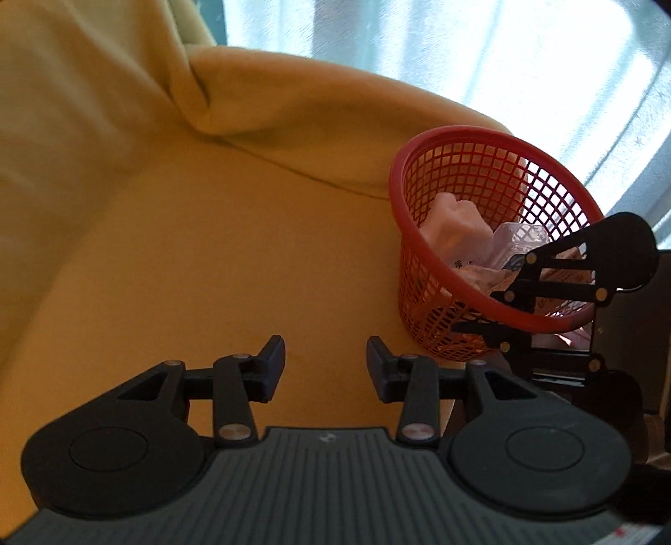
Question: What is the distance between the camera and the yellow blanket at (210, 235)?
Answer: 38.6 centimeters

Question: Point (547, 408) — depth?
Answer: 5.7 centimeters

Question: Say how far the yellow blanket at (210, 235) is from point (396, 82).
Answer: 30.9 centimeters

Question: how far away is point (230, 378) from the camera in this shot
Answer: 8.6 centimeters

